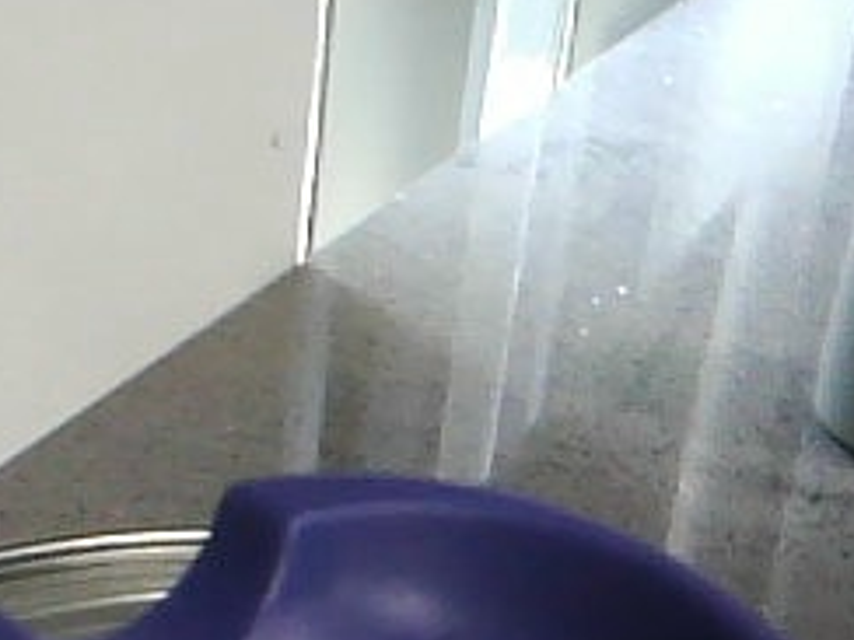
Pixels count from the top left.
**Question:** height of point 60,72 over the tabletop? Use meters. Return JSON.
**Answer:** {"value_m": 0.13}

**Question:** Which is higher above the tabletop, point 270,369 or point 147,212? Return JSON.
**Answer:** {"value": "point 147,212"}

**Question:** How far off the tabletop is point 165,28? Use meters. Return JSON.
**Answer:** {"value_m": 0.13}

